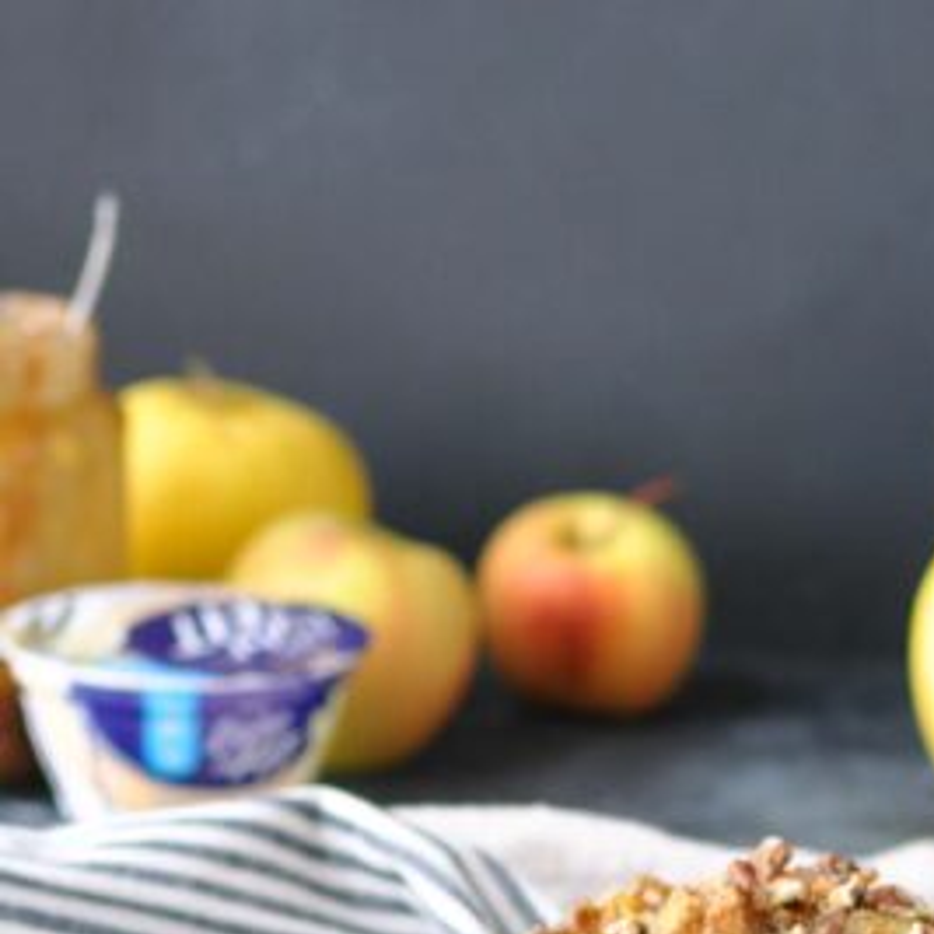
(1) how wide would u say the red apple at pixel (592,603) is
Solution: ~6.6 cm
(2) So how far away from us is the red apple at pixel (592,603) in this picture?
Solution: ~134.8 cm
